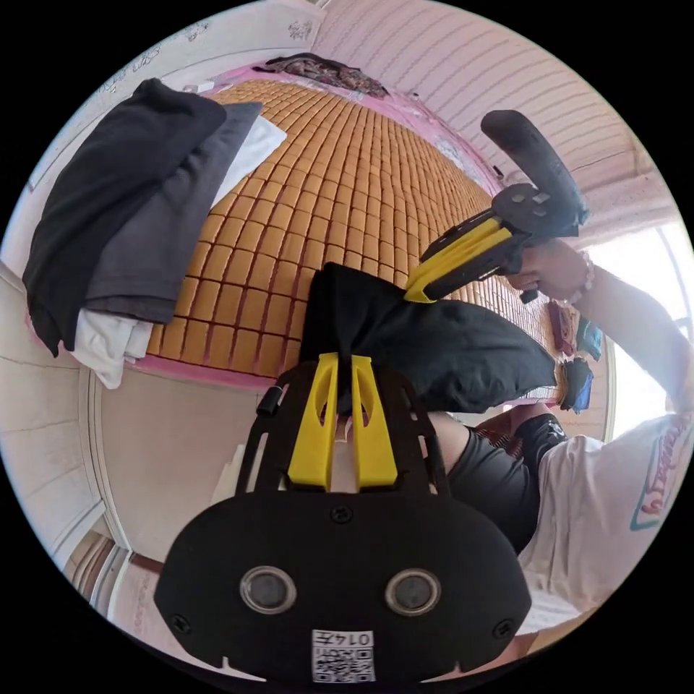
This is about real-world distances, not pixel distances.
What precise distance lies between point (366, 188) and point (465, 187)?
1.711ft

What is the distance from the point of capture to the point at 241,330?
179mm

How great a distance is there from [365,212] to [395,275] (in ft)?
0.36

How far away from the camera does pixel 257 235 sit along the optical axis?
7.57 inches

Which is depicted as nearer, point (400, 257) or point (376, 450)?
point (376, 450)

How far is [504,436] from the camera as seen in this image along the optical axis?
0.54 m

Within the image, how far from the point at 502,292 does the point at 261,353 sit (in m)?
0.57

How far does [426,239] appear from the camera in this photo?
1.013 feet

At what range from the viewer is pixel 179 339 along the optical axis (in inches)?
6.05

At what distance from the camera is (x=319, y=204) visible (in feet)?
0.76

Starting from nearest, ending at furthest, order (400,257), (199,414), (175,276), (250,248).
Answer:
(175,276)
(250,248)
(400,257)
(199,414)

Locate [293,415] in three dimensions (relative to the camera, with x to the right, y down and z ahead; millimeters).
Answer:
(-23, 26, 80)

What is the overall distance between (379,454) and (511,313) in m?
0.60

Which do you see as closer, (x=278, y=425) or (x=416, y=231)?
(x=278, y=425)

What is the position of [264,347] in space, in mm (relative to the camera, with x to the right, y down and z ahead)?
(-83, -6, 188)

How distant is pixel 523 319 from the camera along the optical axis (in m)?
0.50

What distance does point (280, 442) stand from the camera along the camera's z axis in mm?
69

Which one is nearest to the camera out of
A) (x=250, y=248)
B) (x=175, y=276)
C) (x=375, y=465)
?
(x=375, y=465)

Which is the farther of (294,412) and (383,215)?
(383,215)

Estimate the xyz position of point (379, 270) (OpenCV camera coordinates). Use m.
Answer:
(0.040, -0.111, 0.257)

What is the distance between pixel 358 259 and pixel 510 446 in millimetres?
671

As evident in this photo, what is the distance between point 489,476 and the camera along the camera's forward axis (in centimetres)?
22.2

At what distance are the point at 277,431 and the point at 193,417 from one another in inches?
27.96
